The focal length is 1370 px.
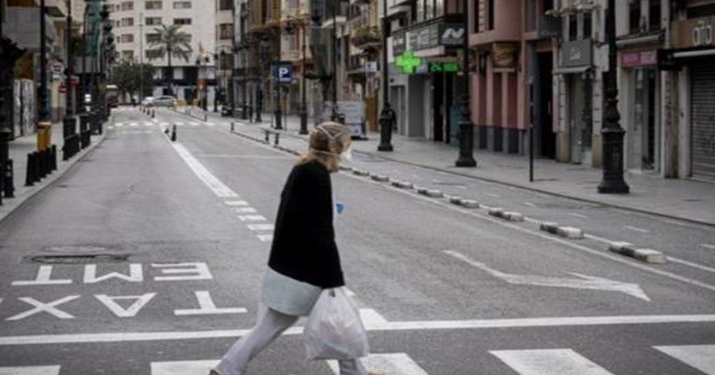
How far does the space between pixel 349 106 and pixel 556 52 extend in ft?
74.7

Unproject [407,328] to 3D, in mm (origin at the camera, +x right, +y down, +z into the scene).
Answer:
(406, 1151, 11166)

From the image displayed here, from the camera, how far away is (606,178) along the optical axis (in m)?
27.8

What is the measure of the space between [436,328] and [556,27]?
31.5 m

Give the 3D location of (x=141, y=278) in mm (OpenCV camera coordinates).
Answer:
(-2269, 960, 14366)

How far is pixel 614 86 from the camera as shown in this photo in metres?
27.5

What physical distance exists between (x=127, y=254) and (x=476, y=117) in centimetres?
3759

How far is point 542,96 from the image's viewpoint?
45.1 meters

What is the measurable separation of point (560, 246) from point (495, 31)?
29.7m

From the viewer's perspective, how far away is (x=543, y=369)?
939 cm

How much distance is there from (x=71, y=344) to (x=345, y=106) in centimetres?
5327

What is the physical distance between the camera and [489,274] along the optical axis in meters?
14.6

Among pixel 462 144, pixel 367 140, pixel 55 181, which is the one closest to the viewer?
pixel 55 181

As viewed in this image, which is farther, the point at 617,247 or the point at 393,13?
the point at 393,13

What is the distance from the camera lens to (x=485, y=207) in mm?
24265

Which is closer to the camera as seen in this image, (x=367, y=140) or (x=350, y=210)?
(x=350, y=210)

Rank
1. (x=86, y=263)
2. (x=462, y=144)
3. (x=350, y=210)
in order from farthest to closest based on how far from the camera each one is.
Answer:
(x=462, y=144) → (x=350, y=210) → (x=86, y=263)

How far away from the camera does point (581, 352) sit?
1003 cm

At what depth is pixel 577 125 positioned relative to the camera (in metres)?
40.3

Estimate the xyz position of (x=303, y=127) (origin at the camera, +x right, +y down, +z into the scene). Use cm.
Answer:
(-281, -313, 7159)

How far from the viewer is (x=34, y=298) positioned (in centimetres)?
1303

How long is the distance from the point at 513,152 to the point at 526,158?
386 centimetres
